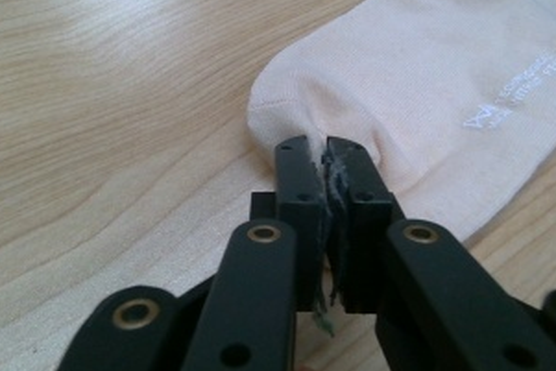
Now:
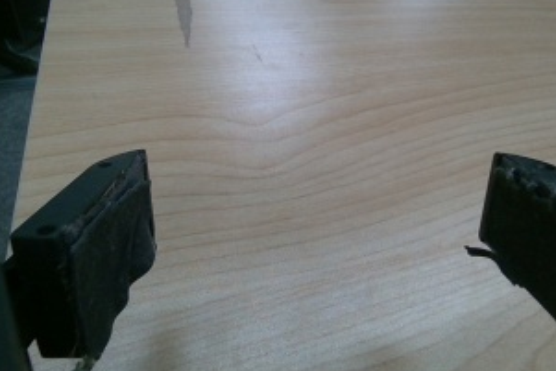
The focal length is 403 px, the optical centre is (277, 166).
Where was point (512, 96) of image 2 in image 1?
out of view
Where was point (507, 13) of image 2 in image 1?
out of view
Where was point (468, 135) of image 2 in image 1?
out of view
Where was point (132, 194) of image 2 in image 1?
on the gripper
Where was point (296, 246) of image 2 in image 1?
out of view
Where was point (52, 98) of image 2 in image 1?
out of view
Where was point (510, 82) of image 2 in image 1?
out of view
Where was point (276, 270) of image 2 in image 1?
out of view
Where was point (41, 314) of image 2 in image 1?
on the gripper
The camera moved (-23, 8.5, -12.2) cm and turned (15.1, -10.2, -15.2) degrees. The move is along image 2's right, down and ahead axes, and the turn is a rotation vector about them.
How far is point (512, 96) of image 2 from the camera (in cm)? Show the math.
Match in image 1: out of view, so can't triangulate
Depth: about 20.4 cm
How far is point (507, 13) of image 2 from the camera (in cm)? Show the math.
Match in image 1: out of view, so can't triangulate
Depth: about 26.8 cm
